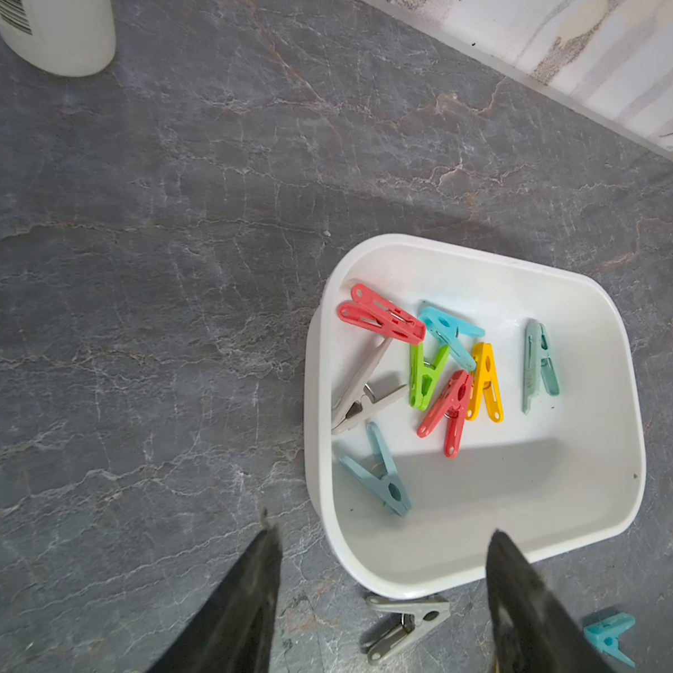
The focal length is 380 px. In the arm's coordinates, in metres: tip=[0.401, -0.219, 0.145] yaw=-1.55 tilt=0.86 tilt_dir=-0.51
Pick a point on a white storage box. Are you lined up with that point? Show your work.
White storage box: at (630, 408)
Going straight down, the gripper lands at: (259, 485)
Offset right in the image: about 0.243 m
Offset up in the image: about 0.041 m
Image right, in the arm's axes = (cos(yaw), sin(yaw)) = (cos(-1.55), sin(-1.55)) = (0.021, -1.000)
Image up, in the arm's axes = (-sin(yaw), cos(yaw)) = (1.000, 0.021)
Move = offset right * image right + offset up * image up = 0.243 * (0.021, -1.000) + 0.041 * (1.000, 0.021) = (0.046, -0.242) m
Target = tip + move = (0.401, -0.219) + (0.046, -0.242) = (0.447, -0.461) m
Distance to move = sqrt(0.046^2 + (-0.242)^2) = 0.246 m
Lined up (within 0.02 m)? 0.246 >= 0.02, so no
